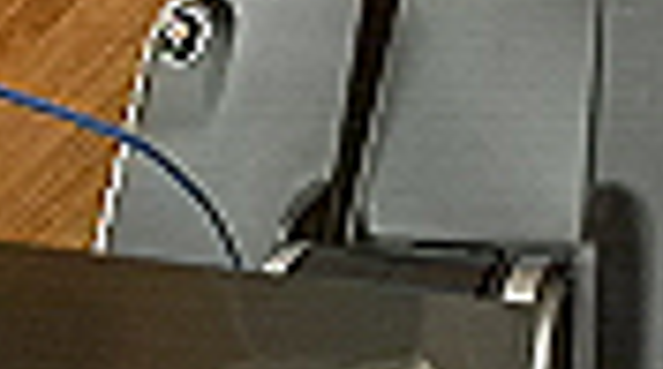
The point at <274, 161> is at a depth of 535 millimeters.
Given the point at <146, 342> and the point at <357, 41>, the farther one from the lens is the point at <357, 41>.
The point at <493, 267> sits 351 millimeters from the camera.
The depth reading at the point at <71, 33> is 1109 millimeters.
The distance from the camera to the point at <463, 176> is 476 millimeters.
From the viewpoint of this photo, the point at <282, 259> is 418 millimeters away.
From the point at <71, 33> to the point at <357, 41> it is 725 millimeters.
